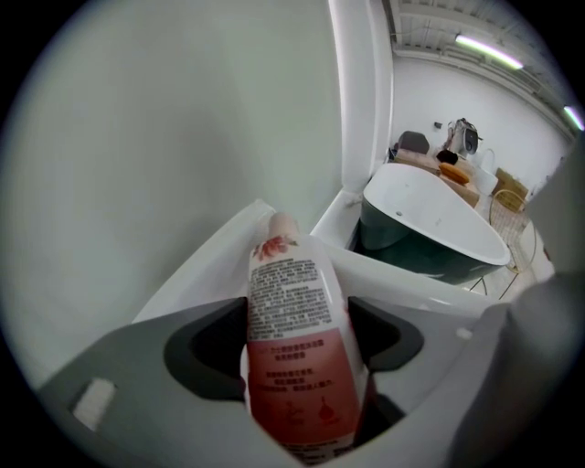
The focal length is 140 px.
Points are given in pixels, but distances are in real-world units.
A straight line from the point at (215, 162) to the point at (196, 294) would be 22.2 cm long.
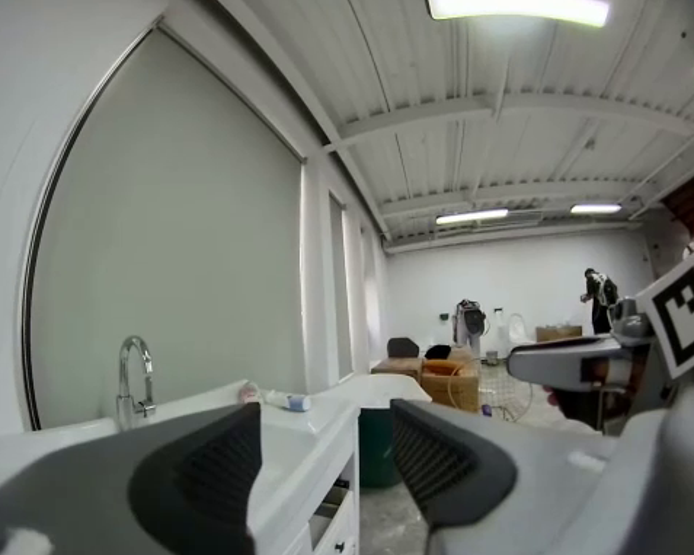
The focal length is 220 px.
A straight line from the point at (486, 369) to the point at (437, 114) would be 394.8 cm long.
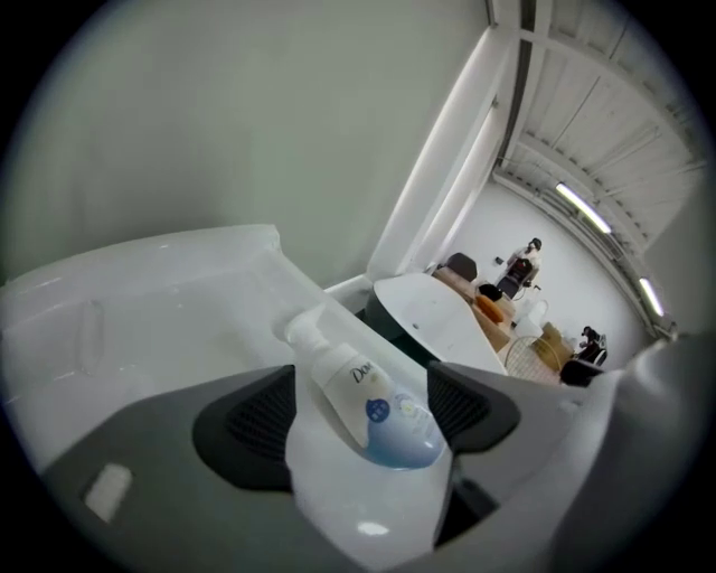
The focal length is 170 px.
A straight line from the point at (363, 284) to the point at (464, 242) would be 348.3 cm long.
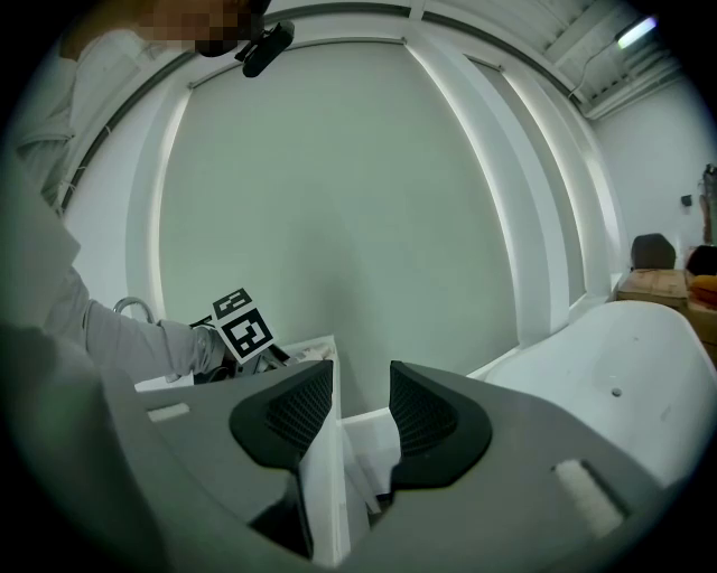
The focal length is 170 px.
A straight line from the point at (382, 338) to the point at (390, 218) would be 41.3 cm long.
